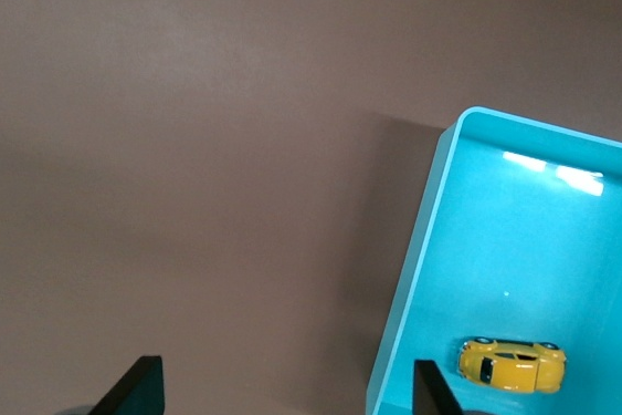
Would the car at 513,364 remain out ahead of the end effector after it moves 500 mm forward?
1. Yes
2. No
2
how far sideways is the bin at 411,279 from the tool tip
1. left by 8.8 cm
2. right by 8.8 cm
2
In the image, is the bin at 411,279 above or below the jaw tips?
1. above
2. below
1
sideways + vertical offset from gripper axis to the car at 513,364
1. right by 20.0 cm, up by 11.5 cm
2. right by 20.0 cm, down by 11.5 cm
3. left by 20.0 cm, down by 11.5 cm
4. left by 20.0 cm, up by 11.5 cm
2
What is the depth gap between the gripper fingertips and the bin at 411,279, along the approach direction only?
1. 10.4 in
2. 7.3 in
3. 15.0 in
2
